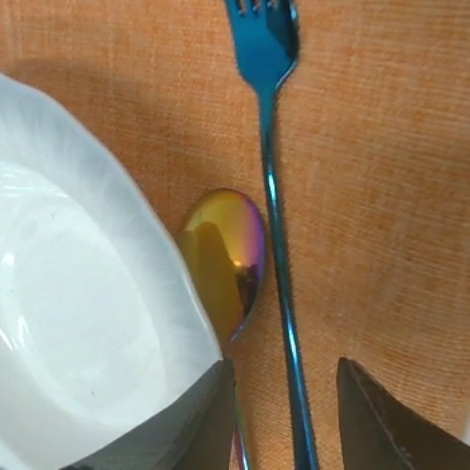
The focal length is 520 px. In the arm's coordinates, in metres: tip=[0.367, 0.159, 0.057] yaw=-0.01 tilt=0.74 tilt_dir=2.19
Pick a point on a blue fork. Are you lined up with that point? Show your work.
Blue fork: at (285, 291)
Going straight down, the gripper lands at: (331, 337)
Error right in the image ≈ -0.017 m
Error up in the image ≈ 0.015 m
Image right, in the arm's axes = (cos(yaw), sin(yaw)) = (cos(-0.01), sin(-0.01)) = (1.000, -0.010)
Image up, in the arm's axes = (-sin(yaw), cos(yaw)) = (0.010, 1.000)
Move = error right × image right + error up × image up = -0.017 × (1.000, -0.010) + 0.015 × (0.010, 1.000) = (-0.017, 0.015) m
New position = tip + move = (0.367, 0.159) + (-0.017, 0.015) = (0.350, 0.174) m
Length of the move = √((-0.017)² + 0.015²) = 0.023 m
Lined up (within 0.02 m)? 0.023 ≥ 0.02, so no
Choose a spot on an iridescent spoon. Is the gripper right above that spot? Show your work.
Iridescent spoon: at (224, 257)
Going straight down, the gripper lands at: (331, 337)
Error right in the image ≈ -0.040 m
Error up in the image ≈ 0.025 m
Image right, in the arm's axes = (cos(yaw), sin(yaw)) = (cos(-0.01), sin(-0.01)) = (1.000, -0.010)
Image up, in the arm's axes = (-sin(yaw), cos(yaw)) = (0.010, 1.000)
Move = error right × image right + error up × image up = -0.040 × (1.000, -0.010) + 0.025 × (0.010, 1.000) = (-0.040, 0.025) m
New position = tip + move = (0.367, 0.159) + (-0.040, 0.025) = (0.327, 0.184) m
Length of the move = √((-0.040)² + 0.025²) = 0.047 m
Lined up (within 0.02 m)? 0.047 ≥ 0.02, so no
